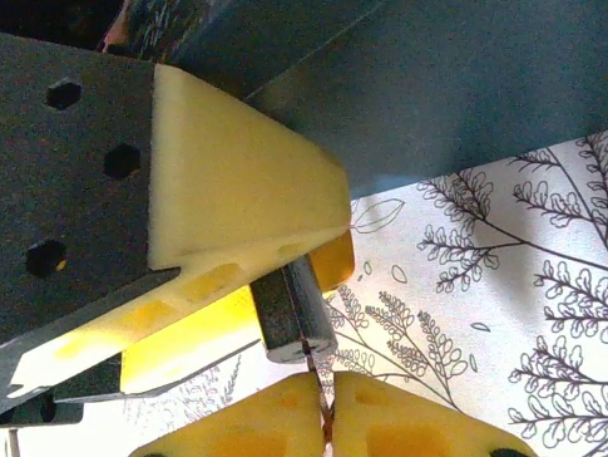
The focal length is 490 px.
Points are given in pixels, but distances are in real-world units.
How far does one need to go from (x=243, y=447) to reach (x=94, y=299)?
30 mm

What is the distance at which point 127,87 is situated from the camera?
0.076 metres

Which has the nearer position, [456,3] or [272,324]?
[456,3]

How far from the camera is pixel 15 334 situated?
0.065 meters

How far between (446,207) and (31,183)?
0.302ft

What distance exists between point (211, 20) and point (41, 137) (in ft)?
0.101

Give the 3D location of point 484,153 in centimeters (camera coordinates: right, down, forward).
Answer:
(4.1, -1.7, 10.9)

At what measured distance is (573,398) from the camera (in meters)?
0.089

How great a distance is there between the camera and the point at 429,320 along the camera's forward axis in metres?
0.121

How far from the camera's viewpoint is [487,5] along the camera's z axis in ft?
0.196

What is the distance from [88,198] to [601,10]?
0.244 feet

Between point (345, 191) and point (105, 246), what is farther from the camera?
point (345, 191)

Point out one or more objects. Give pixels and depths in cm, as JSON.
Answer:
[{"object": "padlock", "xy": [296, 310], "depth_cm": 8.8}, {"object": "key", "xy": [322, 394], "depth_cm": 8.2}]

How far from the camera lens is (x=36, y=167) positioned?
72 millimetres

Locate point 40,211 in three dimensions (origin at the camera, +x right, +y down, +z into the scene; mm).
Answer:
(-37, -2, 70)

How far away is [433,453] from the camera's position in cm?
7.2

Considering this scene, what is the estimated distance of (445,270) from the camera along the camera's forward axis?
0.120 metres
